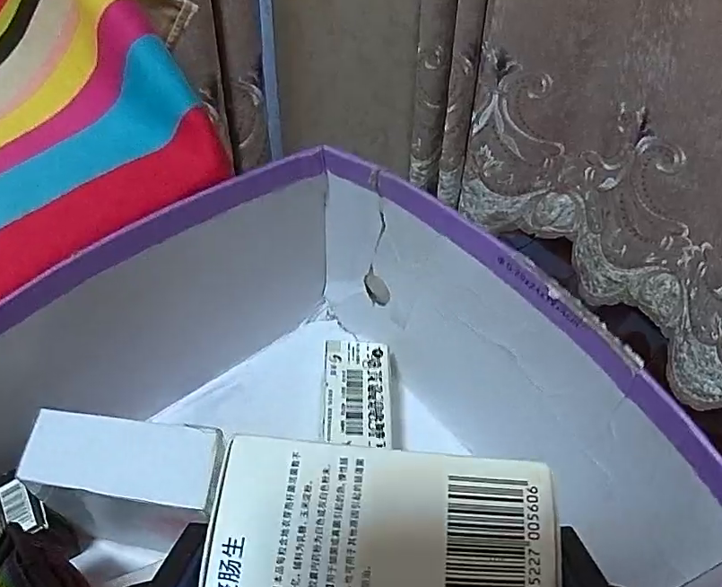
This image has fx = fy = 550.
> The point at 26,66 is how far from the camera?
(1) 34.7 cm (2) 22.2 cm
1
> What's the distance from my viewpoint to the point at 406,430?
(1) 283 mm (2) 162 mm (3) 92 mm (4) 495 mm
1
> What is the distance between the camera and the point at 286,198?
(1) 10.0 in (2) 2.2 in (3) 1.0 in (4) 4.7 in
1
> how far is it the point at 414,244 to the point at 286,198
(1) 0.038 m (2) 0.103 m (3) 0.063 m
3
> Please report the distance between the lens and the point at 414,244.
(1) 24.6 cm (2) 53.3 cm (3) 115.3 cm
1
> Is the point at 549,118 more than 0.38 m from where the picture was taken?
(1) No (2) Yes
2
